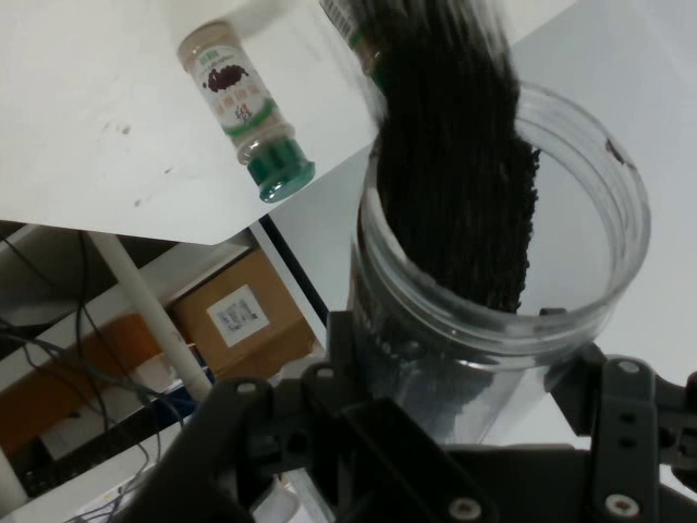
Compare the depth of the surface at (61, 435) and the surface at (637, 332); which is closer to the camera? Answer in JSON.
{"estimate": "surface at (637, 332)"}
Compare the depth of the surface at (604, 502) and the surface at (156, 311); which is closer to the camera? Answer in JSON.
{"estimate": "surface at (604, 502)"}
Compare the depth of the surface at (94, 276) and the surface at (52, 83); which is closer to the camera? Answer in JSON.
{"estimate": "surface at (52, 83)"}
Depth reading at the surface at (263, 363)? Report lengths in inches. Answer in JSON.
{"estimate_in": 51.1}
